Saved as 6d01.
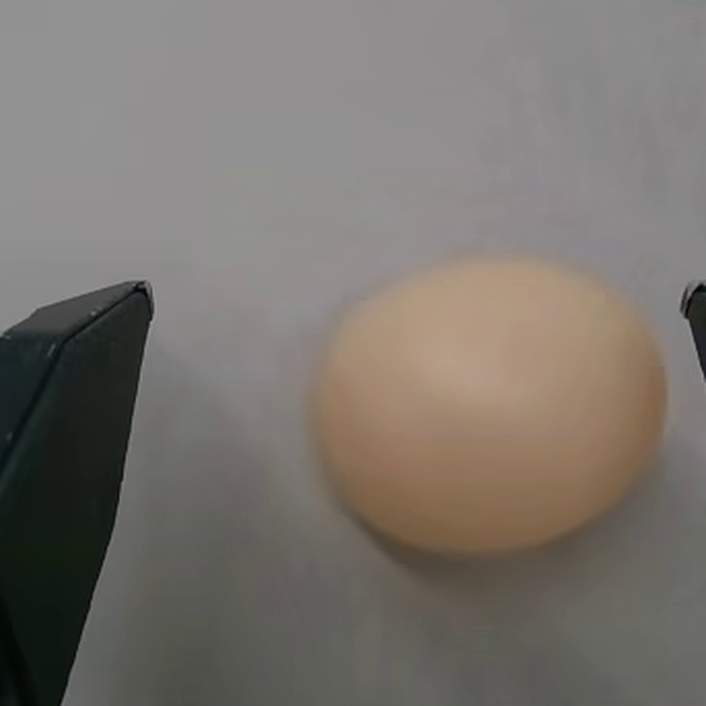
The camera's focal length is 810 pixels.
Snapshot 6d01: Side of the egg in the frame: right.
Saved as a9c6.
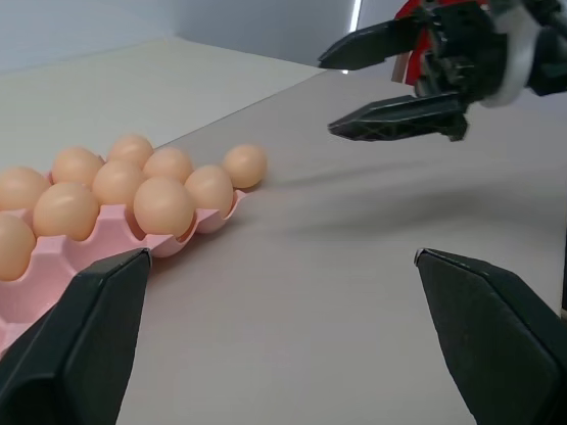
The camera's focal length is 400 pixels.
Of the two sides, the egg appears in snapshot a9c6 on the left.
